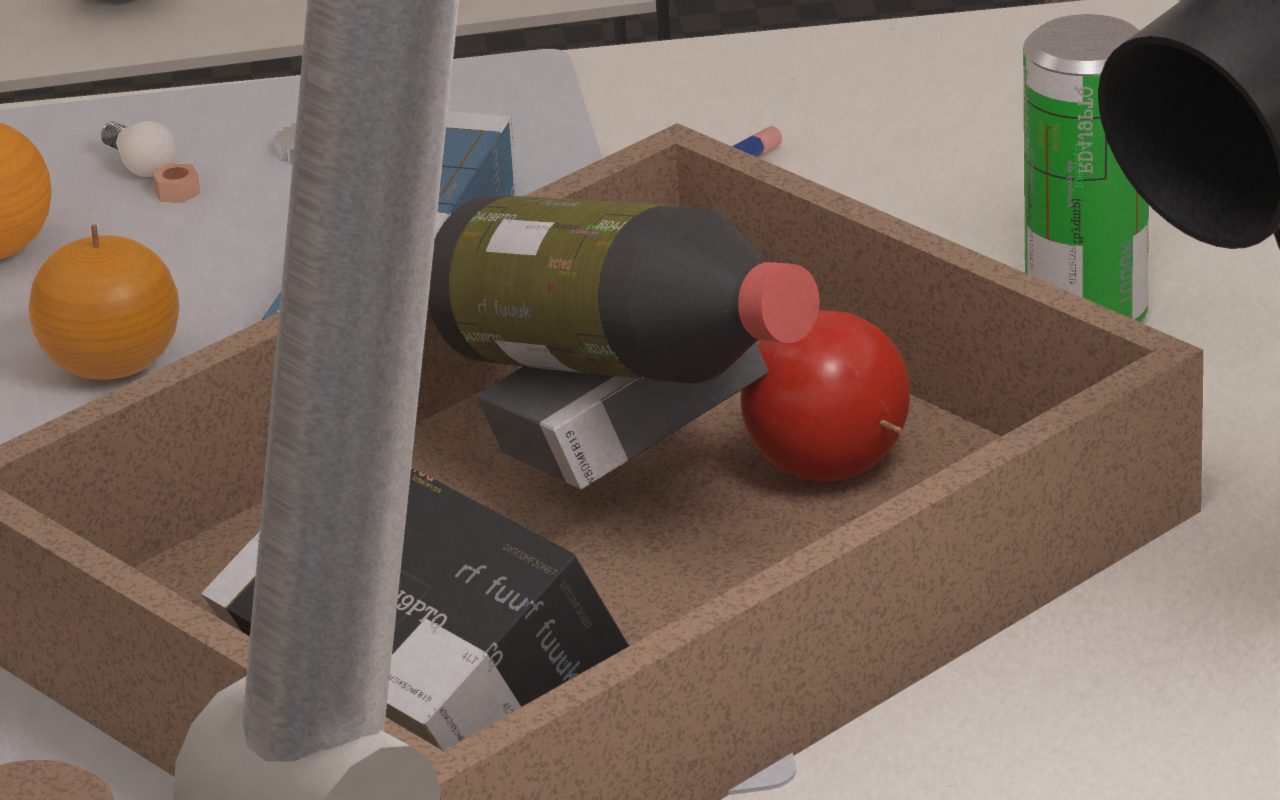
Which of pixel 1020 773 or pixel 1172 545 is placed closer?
pixel 1020 773

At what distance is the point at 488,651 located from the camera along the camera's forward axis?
159.4 centimetres

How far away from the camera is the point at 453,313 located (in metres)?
1.789

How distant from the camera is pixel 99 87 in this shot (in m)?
3.723

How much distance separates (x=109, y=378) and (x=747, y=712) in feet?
1.338

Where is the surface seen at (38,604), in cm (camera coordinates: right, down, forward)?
(-22.8, 7.8, 169.4)

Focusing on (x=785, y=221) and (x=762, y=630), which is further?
(x=785, y=221)

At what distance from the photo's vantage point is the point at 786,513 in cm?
180.3

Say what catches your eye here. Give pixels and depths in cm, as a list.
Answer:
- can [1079,171]: 187.1 cm
- bottle [610,288]: 171.3 cm

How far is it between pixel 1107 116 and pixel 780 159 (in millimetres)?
513

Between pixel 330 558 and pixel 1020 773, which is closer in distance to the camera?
pixel 330 558

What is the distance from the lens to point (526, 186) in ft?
6.770

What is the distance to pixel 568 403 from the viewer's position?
5.795ft

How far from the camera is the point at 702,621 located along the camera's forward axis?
5.270 ft

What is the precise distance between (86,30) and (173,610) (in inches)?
61.13

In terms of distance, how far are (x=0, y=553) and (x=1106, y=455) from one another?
16.86 inches

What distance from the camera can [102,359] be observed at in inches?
74.78

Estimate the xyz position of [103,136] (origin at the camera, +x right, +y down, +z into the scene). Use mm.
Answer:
(-253, -124, 2100)
